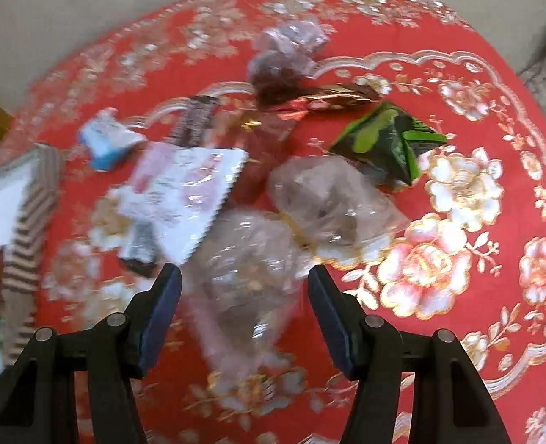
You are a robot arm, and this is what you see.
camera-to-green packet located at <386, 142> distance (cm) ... 12.5
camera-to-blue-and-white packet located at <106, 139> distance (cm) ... 17.2
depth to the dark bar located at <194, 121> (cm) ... 17.8
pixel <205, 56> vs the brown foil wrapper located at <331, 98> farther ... pixel <205, 56>
